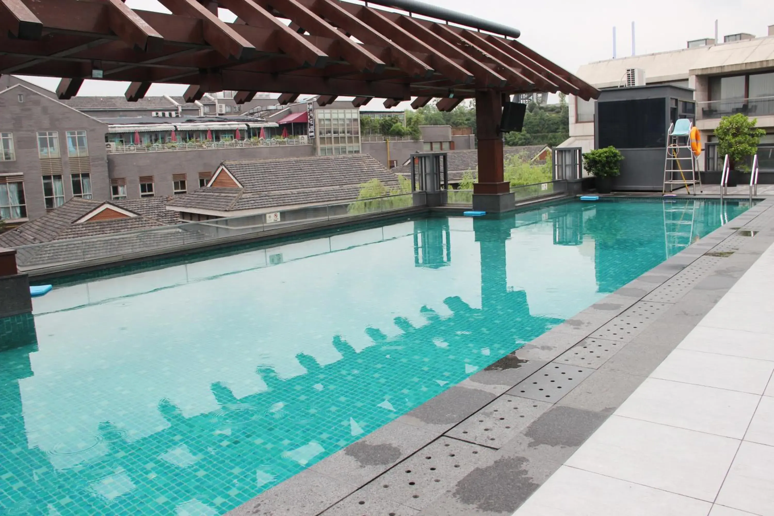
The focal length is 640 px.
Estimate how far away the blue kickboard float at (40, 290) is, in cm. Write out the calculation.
Edge pixels: (29, 291), (52, 289)
Actual size: about 34.9 cm
Size in pixels = sqrt((52 - 29)^2 + (291 - 289)^2) = 23 px
Distance from the camera = focal length * actual size / size in pixels = 640 * 34.9 / 23 = 971.1 cm
